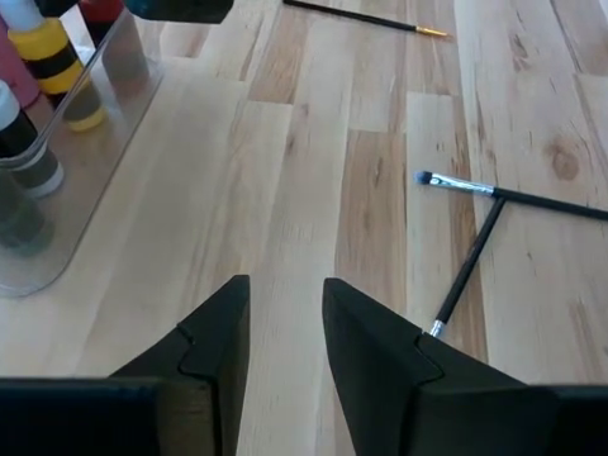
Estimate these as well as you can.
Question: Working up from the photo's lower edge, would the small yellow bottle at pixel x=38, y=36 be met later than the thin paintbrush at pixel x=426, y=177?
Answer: Yes.

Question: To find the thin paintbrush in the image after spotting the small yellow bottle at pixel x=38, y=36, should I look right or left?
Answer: Right.

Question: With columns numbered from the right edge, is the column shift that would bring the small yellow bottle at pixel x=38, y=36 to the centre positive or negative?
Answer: Negative.

